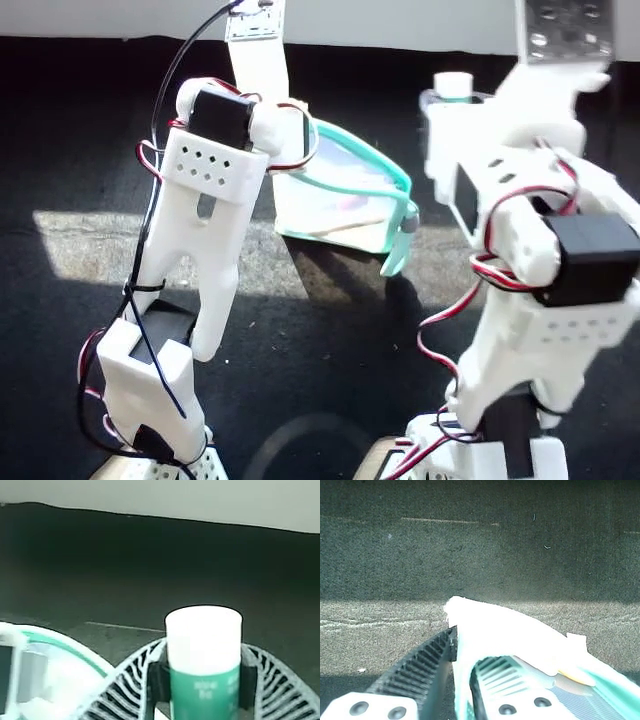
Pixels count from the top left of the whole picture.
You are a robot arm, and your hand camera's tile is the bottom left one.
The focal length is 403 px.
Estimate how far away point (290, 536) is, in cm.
52.7
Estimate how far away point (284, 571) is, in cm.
49.3
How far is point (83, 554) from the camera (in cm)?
51.2
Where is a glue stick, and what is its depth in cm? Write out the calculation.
Position in the image: (205, 718)
Opposite edges: (171, 706), (238, 706)
Span in pixels = 238 − 171 = 67 px
Real span ≈ 2.0 cm
Depth = focal length × real span ÷ span in pixels = 403 × 2.0 ÷ 67 = 12.0 cm
